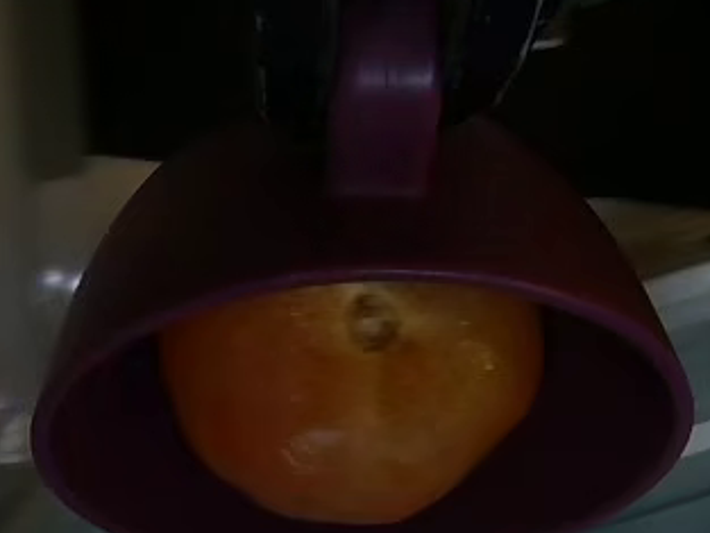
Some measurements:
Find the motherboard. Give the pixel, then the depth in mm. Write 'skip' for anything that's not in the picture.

skip

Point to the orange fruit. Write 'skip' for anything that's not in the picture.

(350, 395)

